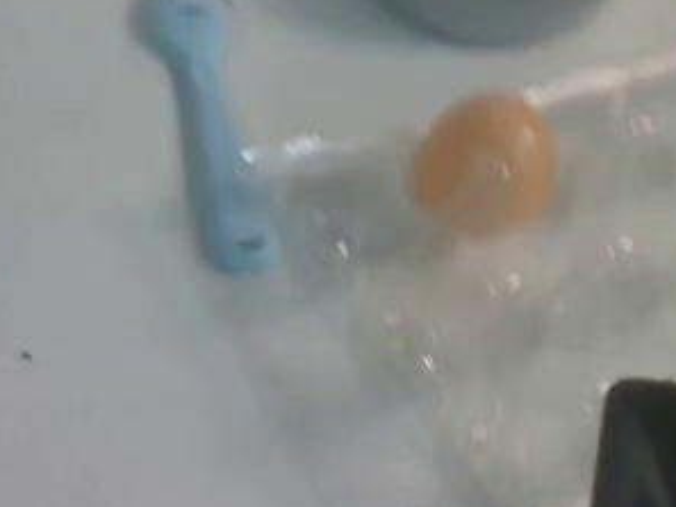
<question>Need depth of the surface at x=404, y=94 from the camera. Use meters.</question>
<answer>about 0.515 meters</answer>
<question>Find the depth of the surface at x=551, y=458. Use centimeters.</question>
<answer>about 41.1 centimeters</answer>
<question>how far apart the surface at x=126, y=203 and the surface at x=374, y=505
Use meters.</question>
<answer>about 0.133 meters</answer>
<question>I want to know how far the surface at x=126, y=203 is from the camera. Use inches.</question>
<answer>about 18.1 inches</answer>
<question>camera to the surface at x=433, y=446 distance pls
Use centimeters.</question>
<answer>about 40.7 centimeters</answer>
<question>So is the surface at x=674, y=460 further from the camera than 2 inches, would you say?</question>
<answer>yes</answer>
